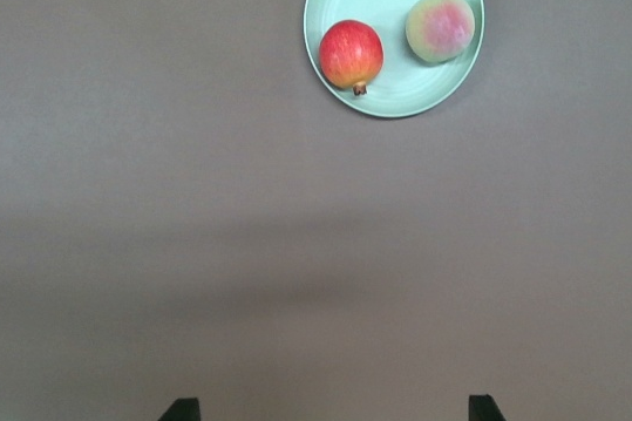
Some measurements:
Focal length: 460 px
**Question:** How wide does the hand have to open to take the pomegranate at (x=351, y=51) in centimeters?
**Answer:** about 8.0 centimeters

